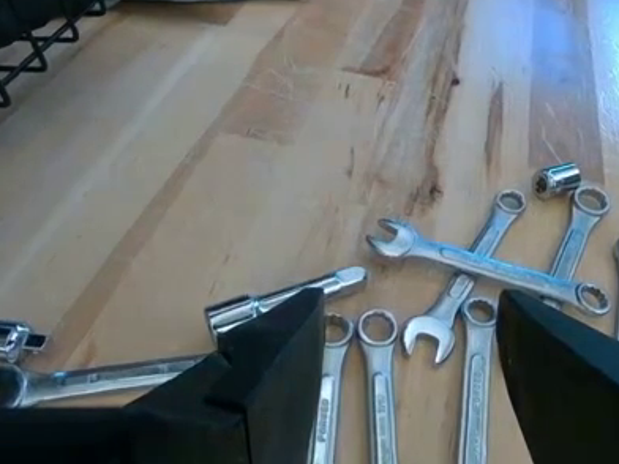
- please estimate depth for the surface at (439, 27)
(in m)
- I'd say 0.383 m.
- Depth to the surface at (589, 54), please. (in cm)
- Looks like 36.2 cm.
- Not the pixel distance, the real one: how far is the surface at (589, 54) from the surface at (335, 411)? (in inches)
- Approximately 12.9 in.
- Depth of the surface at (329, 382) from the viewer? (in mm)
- Close to 204 mm.
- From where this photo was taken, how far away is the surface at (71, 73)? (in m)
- Estimated at 0.339 m.
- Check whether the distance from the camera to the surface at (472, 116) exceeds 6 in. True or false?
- true
